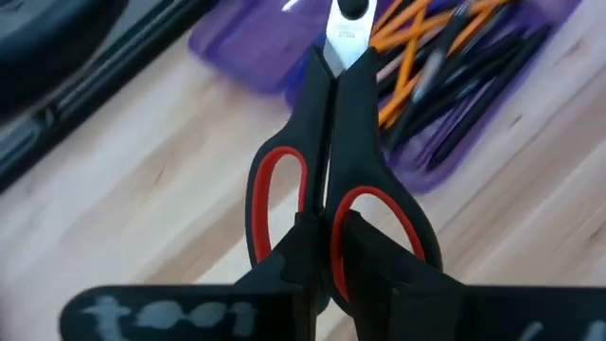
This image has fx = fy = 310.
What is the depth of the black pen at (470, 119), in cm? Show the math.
True size: about 14.8 cm
Endpoints: (428, 170), (548, 25)
Size in the image = sqrt((548 - 428)^2 + (170 - 25)^2) = 188 px
Depth = focal length * true size / size in the image = 310 * 14.8 / 188 = 24.4 cm
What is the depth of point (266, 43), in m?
0.299
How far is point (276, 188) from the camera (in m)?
0.254
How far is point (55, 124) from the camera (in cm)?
31.6
